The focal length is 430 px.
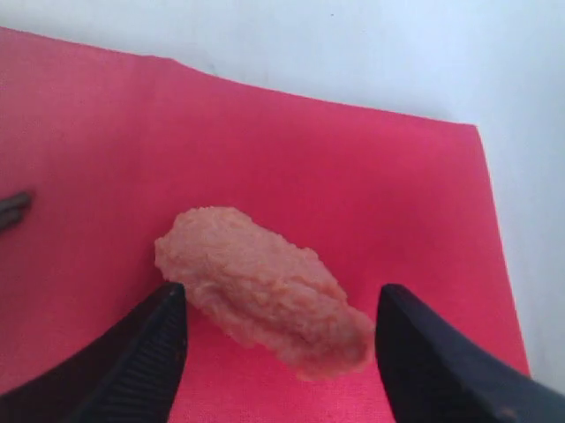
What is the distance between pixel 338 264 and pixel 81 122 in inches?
4.11

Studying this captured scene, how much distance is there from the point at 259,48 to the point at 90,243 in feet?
0.394

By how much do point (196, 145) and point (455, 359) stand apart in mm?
113

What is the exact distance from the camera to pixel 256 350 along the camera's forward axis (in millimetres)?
136

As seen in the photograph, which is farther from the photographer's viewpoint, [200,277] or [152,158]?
[152,158]

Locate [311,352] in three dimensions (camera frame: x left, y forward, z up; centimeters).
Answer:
(-0.8, 11.8, -4.3)

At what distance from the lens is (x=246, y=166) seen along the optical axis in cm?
16.1

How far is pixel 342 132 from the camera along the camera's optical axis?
17.4 cm

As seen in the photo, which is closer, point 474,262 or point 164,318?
point 164,318

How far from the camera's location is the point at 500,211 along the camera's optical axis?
0.196 metres

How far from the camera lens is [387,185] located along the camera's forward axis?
168mm

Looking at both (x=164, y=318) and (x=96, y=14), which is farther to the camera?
(x=96, y=14)

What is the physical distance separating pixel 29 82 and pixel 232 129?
74mm

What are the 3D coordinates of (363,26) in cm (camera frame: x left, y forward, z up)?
(-4.4, 23.5, 9.0)

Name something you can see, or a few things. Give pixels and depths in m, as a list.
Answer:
- sausage (266, 286): 0.120 m

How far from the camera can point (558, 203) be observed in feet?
0.682

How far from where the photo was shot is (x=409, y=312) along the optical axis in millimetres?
98

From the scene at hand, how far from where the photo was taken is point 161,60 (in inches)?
6.62
